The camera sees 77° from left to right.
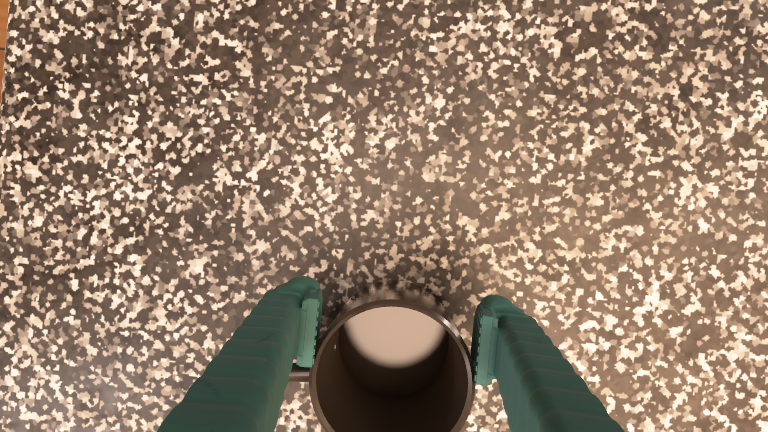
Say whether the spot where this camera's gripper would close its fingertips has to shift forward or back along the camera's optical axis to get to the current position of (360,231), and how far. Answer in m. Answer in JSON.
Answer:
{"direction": "forward", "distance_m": 0.063}

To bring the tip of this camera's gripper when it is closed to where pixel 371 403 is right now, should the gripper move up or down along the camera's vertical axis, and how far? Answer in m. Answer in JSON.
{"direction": "down", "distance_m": 0.061}

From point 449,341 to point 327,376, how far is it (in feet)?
0.308

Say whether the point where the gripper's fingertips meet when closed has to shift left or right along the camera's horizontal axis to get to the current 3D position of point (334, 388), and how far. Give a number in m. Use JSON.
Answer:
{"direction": "left", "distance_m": 0.039}

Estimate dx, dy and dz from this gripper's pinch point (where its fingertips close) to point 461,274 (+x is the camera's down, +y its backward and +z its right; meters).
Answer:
(-0.024, -0.061, 0.049)

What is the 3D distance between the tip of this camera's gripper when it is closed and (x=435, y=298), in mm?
55

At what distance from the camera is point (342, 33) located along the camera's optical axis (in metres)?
0.356

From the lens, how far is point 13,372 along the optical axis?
367mm

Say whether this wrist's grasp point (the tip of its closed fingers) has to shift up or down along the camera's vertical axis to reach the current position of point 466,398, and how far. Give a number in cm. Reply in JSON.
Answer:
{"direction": "down", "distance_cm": 3.3}

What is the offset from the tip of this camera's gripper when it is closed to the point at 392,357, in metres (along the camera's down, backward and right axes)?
(0.035, -0.057, -0.001)

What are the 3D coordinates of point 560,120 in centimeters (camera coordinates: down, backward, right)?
(-6.9, -35.2, 12.8)

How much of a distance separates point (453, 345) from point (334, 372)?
0.266 ft

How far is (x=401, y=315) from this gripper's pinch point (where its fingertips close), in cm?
5.7

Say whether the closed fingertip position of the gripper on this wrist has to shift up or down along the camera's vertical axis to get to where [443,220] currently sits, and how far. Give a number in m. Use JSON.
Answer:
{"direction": "up", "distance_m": 0.064}

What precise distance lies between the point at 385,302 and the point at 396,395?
12.0 cm

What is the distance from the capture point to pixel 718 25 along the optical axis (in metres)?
0.348

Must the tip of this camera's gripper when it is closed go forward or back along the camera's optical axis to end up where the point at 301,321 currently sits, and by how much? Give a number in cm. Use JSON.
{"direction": "back", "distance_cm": 3.4}

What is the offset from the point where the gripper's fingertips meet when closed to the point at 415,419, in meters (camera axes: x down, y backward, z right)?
(0.062, -0.014, 0.012)

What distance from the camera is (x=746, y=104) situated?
34.8 centimetres

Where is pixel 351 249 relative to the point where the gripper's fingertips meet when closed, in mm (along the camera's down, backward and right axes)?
(-43, -63, -32)
